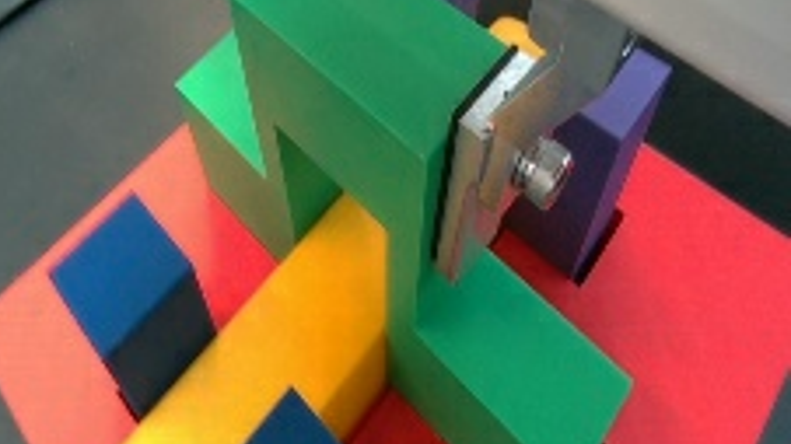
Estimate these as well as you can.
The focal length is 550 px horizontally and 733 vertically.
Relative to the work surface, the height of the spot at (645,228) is 5.4cm.
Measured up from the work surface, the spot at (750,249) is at 5.3cm.
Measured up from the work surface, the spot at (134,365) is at 9.7cm.
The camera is 22.7cm above the work surface.
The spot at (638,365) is 5.4cm above the work surface.
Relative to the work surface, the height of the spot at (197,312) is 9.2cm.
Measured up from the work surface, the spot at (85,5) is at 0.0cm.
